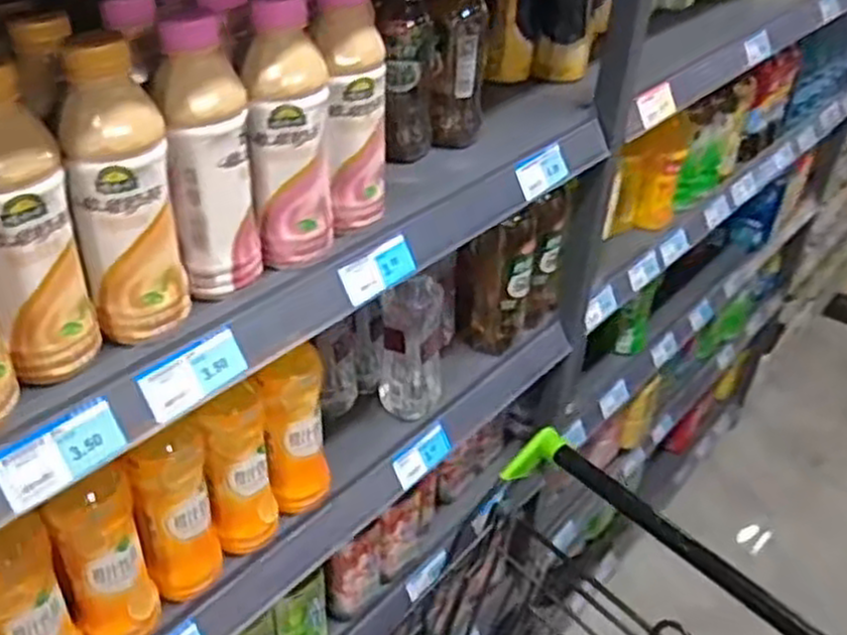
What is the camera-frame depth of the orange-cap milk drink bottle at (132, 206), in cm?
48.7
